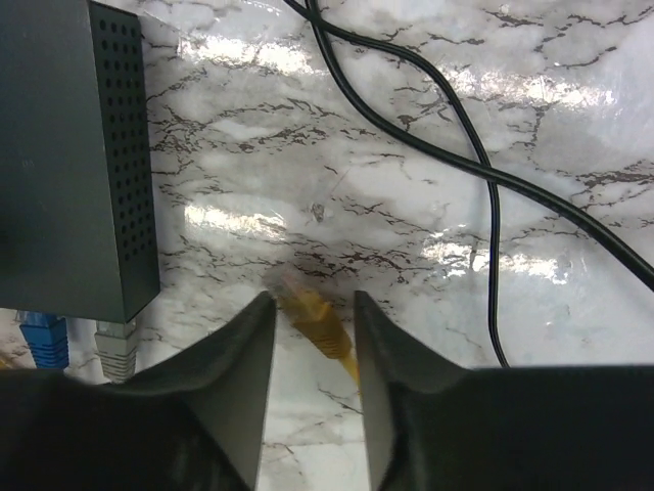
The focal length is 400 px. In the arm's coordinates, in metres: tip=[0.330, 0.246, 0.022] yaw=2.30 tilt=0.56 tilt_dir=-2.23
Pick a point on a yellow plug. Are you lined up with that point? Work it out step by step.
Yellow plug: at (312, 316)
Where the gripper would land: (313, 300)
Error right in the picture ≈ 0.000 m
Error up in the picture ≈ -0.005 m
Picture right, in the arm's axes = (cos(yaw), sin(yaw)) = (cos(2.30), sin(2.30)) = (-0.666, 0.746)
Picture up, in the arm's axes = (-sin(yaw), cos(yaw)) = (-0.746, -0.666)
Move = error right × picture right + error up × picture up = 0.000 × (-0.666, 0.746) + (-0.005) × (-0.746, -0.666) = (0.004, 0.003) m
Goal = tip + move = (0.330, 0.246) + (0.004, 0.003) = (0.334, 0.249) m
Length of the move = √(0.004² + 0.003²) = 0.005 m
Lined up (within 0.02 m)? 0.005 < 0.02, so yes
